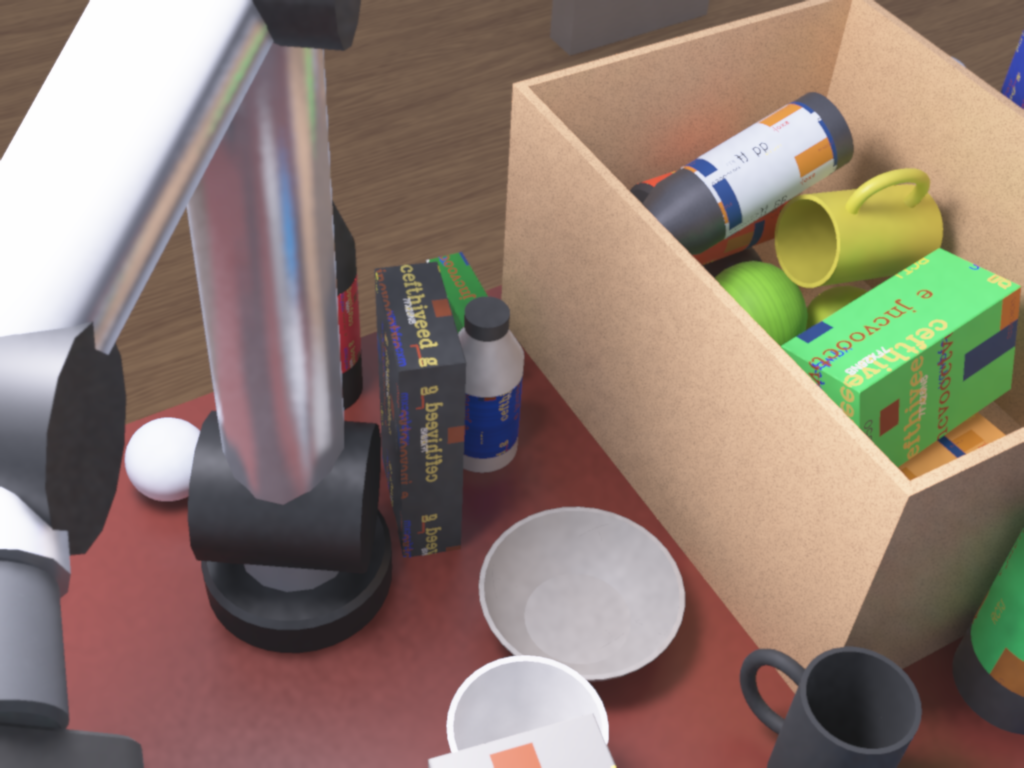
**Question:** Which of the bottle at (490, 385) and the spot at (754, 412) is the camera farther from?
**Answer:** the bottle at (490, 385)

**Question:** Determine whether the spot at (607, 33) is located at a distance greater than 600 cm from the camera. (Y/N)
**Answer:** N

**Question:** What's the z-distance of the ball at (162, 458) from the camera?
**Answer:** 85.4 cm

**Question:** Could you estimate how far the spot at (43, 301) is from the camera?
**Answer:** 48.7 cm

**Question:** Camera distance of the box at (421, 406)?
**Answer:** 76.3 cm

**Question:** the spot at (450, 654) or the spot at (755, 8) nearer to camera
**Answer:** the spot at (450, 654)

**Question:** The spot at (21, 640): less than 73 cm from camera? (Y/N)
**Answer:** Y

